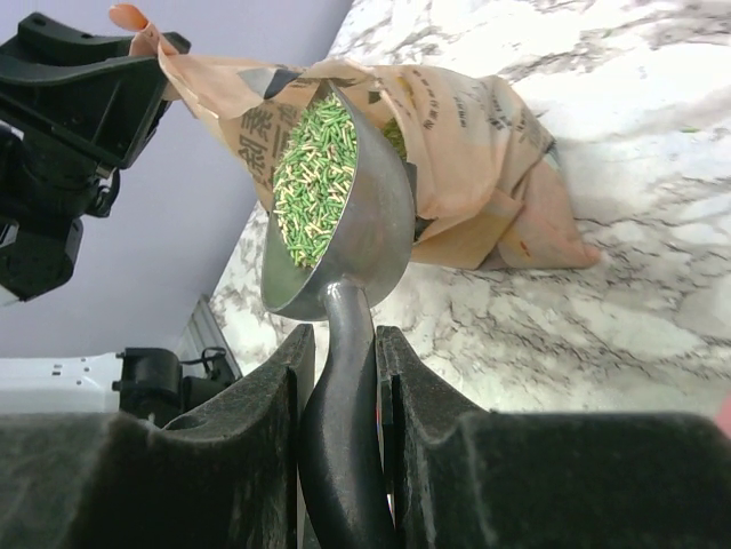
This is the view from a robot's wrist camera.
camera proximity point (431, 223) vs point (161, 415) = point (431, 223)
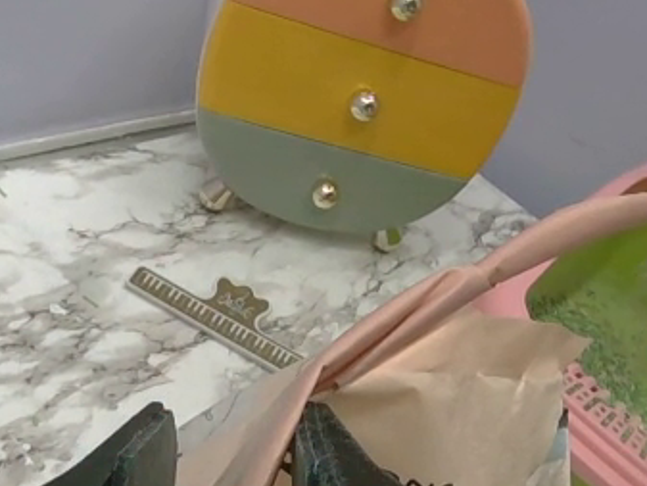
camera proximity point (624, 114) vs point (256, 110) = point (256, 110)
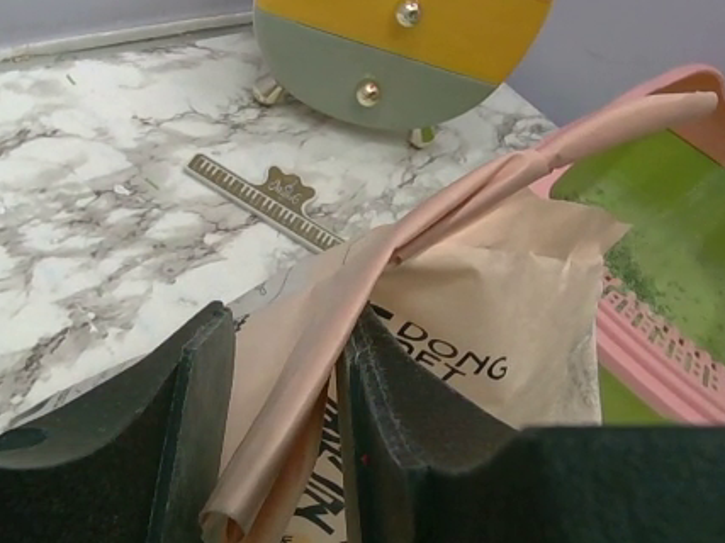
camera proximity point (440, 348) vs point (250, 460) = point (250, 460)
